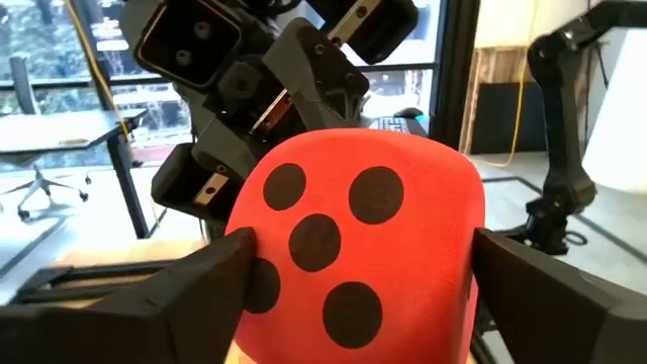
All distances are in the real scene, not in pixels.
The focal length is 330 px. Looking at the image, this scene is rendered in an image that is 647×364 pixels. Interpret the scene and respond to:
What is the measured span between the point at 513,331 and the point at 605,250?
7.935ft

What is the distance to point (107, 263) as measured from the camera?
61.2 cm

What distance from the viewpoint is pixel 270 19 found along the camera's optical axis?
182 mm

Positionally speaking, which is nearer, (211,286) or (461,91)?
(211,286)

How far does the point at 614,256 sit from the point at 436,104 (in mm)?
2048

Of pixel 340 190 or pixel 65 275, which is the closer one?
pixel 340 190

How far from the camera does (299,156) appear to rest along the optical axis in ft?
0.36

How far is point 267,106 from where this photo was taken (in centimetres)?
17.9

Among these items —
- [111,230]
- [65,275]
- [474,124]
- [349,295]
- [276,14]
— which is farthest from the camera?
[474,124]

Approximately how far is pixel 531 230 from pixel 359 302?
0.68m

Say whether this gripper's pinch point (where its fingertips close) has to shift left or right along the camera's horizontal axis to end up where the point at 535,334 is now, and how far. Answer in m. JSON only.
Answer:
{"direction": "right", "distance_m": 0.039}

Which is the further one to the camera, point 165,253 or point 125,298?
point 165,253

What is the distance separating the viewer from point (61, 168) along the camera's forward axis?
10.064 feet

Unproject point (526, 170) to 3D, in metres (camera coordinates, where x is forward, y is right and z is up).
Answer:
(3.110, 1.915, 0.144)

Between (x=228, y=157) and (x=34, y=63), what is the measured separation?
145.04 inches

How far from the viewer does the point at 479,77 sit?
336.7 centimetres

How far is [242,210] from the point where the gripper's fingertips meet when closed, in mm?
41

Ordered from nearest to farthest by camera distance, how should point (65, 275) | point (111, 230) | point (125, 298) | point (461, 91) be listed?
1. point (125, 298)
2. point (461, 91)
3. point (65, 275)
4. point (111, 230)

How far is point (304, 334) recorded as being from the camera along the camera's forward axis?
0.307ft

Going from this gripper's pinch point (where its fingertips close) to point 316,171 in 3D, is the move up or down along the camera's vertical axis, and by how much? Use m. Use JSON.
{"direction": "up", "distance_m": 0.024}

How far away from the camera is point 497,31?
3174 millimetres

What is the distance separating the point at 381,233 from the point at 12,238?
123.71 inches

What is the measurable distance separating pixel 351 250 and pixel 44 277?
28.57 inches

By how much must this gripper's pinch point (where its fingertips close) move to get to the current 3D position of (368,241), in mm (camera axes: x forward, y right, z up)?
(-15, 2, 3)

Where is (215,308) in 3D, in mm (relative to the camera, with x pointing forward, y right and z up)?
(81, -28, -31)

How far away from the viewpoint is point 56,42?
2.73 metres

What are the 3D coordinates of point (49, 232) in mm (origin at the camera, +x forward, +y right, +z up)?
(2342, -2012, -339)
